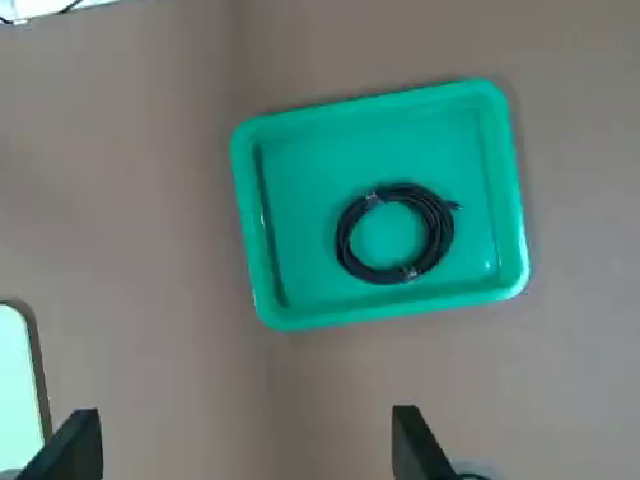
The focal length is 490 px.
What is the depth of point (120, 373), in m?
0.659
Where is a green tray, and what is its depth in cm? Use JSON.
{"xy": [303, 163], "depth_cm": 62.6}
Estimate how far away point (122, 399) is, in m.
0.661
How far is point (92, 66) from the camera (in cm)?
64.1
